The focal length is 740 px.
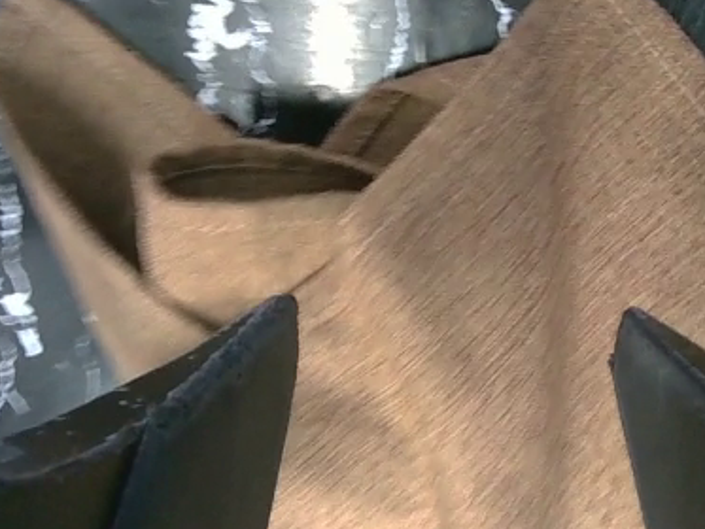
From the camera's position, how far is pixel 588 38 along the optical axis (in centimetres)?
16.3

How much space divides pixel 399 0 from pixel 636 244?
0.281 feet

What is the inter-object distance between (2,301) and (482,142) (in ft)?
0.651

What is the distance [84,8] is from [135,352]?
99 mm

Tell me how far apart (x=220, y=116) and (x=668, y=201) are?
0.127 m

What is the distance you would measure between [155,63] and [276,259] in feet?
0.233

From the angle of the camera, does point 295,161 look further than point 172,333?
No

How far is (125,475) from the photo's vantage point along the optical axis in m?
0.080

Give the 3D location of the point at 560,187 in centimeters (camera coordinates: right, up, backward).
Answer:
(4.9, 1.8, -16.9)

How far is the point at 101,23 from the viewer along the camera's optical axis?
217 millimetres

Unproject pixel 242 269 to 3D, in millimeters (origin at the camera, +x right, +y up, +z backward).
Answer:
(-28, -1, -197)

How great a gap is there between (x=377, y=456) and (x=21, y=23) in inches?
6.29

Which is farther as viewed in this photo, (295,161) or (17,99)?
(17,99)

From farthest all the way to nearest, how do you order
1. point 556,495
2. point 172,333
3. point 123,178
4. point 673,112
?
point 123,178 > point 172,333 > point 556,495 > point 673,112

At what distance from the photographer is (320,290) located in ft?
0.641

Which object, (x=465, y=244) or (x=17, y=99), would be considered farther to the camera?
(x=17, y=99)

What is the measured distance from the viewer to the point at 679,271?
6.73 inches

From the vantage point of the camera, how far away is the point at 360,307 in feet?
0.607

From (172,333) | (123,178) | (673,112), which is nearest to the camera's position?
(673,112)

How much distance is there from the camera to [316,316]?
0.199m

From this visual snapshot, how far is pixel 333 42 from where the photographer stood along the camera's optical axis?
19.8 centimetres

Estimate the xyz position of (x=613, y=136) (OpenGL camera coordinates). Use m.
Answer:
(0.061, 0.030, -0.167)

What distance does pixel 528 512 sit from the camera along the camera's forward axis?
7.43 inches
